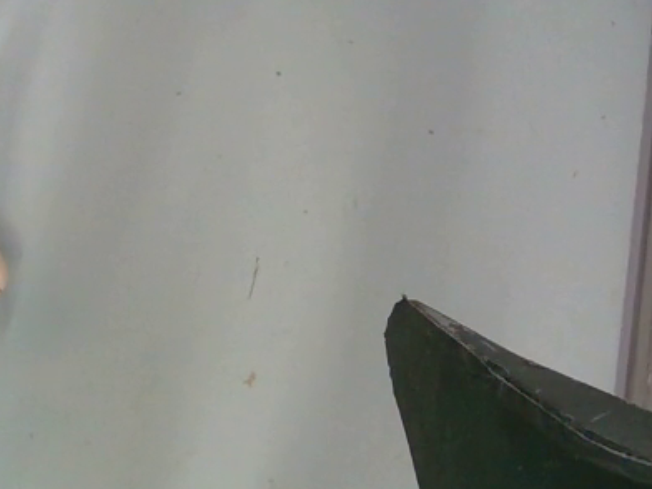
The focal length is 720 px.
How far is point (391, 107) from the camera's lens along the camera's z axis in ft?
1.606

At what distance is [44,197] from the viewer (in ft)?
1.297

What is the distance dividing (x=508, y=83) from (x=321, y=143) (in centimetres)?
14.8

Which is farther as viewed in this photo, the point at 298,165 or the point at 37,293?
the point at 298,165

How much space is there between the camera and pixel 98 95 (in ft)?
1.382

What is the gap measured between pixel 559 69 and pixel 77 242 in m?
0.361

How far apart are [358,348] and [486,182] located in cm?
14.7

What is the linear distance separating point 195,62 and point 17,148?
126 millimetres

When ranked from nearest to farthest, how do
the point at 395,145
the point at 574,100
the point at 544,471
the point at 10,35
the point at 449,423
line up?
the point at 544,471, the point at 449,423, the point at 10,35, the point at 395,145, the point at 574,100

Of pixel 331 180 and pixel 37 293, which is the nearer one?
pixel 37 293

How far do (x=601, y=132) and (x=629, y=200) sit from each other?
51 mm

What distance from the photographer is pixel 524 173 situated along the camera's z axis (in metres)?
0.512

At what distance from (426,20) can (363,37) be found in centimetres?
5.1

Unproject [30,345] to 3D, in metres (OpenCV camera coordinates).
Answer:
(-0.163, 0.056, 0.375)

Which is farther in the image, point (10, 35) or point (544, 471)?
point (10, 35)

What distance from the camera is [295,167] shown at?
0.456 meters

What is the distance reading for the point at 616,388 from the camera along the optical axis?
498 mm

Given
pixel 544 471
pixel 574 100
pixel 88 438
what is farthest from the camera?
pixel 574 100

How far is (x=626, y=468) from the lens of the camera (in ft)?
0.252

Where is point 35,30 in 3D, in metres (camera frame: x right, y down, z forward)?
(-0.179, -0.133, 0.416)

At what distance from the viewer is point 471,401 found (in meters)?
0.113

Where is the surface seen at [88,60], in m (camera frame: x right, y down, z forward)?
(-0.147, -0.115, 0.424)

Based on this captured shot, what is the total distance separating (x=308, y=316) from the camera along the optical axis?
435 millimetres
